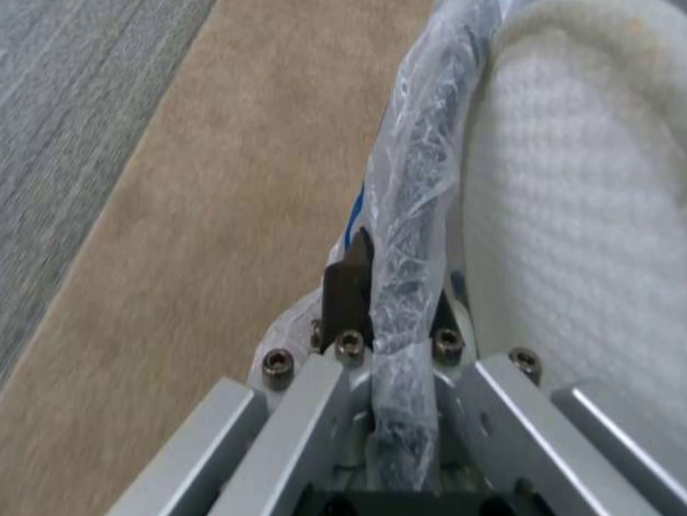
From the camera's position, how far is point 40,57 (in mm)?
469

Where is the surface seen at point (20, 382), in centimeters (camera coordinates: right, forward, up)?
(-29.5, 32.0, -8.5)

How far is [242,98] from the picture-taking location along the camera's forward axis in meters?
0.489

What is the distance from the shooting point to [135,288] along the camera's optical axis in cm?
36.8

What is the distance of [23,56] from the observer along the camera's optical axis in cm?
46.5

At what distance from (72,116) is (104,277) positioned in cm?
19.2

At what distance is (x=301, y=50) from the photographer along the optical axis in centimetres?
54.4

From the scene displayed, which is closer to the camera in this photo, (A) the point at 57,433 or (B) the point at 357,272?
(B) the point at 357,272

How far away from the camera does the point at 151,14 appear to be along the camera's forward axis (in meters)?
0.533

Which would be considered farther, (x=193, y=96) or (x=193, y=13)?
(x=193, y=13)

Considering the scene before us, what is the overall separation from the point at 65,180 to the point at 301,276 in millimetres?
289

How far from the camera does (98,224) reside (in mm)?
386

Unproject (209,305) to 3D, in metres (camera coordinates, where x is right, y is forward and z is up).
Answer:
(-0.140, 0.374, -0.038)

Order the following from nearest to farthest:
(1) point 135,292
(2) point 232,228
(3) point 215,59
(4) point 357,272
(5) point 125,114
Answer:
(4) point 357,272 → (1) point 135,292 → (2) point 232,228 → (5) point 125,114 → (3) point 215,59

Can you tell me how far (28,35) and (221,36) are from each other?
25.3cm

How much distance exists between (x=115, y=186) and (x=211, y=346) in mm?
190

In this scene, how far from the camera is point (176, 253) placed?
390mm

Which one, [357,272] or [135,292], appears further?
[135,292]

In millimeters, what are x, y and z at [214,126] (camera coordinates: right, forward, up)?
(-168, 463, 128)

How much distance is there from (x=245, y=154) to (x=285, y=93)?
0.102 m

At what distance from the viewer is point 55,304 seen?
0.349 m

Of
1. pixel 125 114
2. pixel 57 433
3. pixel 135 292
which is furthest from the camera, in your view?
pixel 125 114

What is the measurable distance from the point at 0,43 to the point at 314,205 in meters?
0.452
